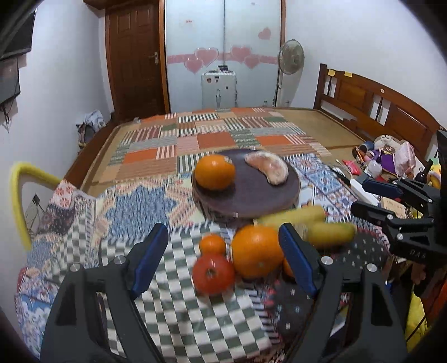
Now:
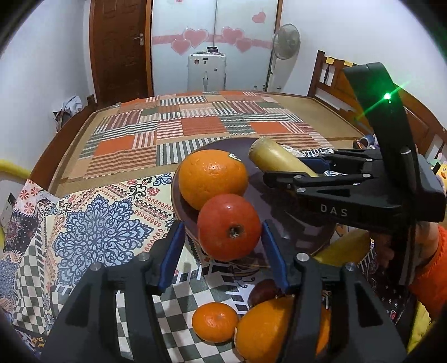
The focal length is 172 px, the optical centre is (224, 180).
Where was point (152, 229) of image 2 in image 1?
[179, 202]
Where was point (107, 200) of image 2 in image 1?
[147, 187]
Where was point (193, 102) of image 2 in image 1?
[207, 119]
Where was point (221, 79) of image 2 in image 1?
[233, 96]
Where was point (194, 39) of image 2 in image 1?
[205, 58]
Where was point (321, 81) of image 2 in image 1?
[325, 93]
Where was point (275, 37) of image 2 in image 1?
[280, 53]
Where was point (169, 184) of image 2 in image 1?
[189, 178]
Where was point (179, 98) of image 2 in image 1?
[194, 115]
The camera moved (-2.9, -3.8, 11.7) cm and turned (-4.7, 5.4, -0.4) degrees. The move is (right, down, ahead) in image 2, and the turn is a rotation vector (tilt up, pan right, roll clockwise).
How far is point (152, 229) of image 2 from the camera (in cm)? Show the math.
Same point in image 1: (179, 202)
Lens distortion: too large to triangulate
Depth by eye ≈ 16.7 cm
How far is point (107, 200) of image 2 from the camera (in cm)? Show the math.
Same point in image 1: (147, 187)
Lens distortion: too large to triangulate
Depth by eye ≈ 18.8 cm
